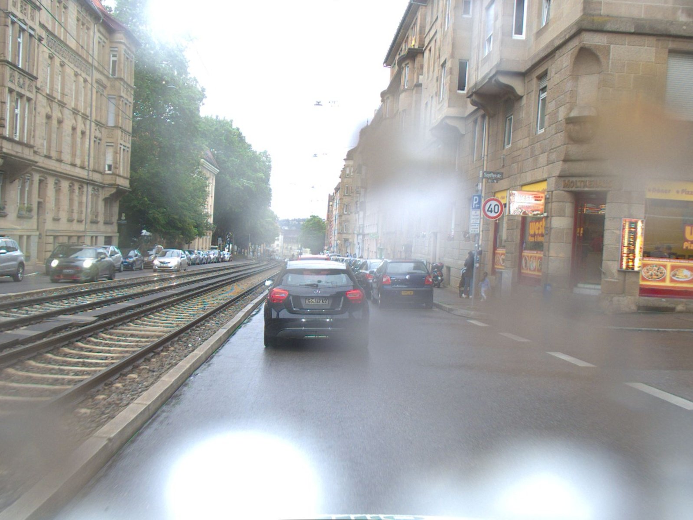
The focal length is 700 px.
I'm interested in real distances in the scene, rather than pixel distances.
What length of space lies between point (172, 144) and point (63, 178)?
20.9 metres

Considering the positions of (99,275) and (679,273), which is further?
(99,275)

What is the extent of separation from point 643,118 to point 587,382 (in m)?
11.9

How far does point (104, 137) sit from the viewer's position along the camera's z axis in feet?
174

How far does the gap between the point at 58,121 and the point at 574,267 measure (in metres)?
35.2

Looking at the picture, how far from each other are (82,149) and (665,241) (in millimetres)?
39559

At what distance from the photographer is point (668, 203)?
19.3 metres

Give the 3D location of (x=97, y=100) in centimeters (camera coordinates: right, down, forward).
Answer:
(-1839, -1120, 5129)

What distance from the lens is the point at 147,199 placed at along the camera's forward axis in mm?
58686

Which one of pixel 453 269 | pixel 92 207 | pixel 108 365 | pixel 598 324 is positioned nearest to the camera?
pixel 108 365

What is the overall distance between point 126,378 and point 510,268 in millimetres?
17611

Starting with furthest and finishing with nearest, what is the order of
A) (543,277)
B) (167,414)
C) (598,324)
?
(543,277) > (598,324) > (167,414)

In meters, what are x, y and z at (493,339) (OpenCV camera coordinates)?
(2.73, 1.41, 13.01)

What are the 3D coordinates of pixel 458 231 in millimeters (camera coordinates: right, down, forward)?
(5174, -1260, 32356)

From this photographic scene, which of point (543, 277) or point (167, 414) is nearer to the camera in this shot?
point (167, 414)

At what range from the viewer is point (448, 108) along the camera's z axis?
1249 inches

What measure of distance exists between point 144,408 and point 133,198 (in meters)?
55.8

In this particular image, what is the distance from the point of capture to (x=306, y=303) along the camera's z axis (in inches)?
435

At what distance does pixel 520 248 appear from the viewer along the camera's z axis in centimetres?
2331

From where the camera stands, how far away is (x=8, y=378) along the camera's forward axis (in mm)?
8311

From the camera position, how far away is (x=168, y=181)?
6194cm

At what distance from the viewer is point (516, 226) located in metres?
23.4

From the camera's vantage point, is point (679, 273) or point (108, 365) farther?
point (679, 273)
